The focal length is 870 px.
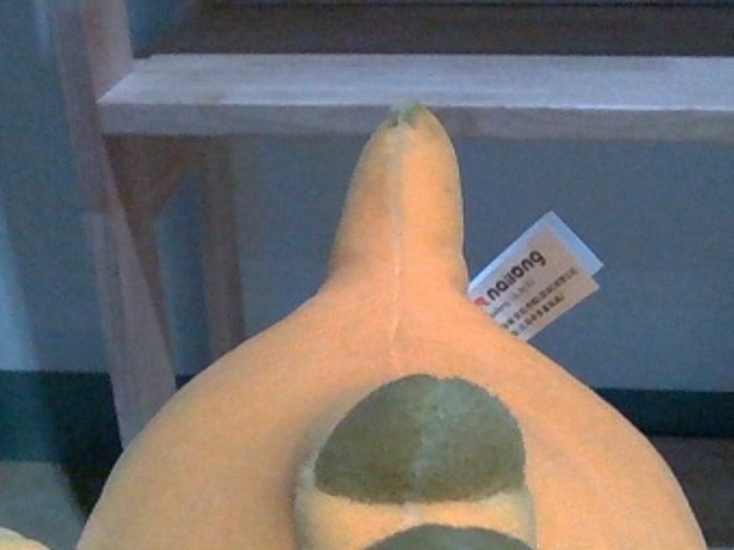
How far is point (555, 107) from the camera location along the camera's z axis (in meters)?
0.432

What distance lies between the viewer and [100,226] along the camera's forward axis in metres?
0.467

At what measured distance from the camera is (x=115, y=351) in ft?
1.651

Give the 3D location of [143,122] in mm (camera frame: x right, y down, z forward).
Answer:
(-111, -75, 434)

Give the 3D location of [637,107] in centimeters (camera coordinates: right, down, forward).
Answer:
(13.0, -7.9, 42.9)

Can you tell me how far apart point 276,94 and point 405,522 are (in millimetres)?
394

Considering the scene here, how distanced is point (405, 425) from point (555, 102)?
38.3 cm

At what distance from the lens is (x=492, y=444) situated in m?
0.079

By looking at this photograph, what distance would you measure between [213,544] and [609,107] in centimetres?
35.9

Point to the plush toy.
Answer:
(226, 494)

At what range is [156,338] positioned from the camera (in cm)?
52.1

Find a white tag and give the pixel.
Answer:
[531, 278]

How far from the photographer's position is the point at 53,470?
34.31 inches

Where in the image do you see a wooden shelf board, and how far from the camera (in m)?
(620, 98), 0.442 m

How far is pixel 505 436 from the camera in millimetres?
82

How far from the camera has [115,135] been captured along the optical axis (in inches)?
17.41

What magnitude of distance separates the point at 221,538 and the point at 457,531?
0.213 ft
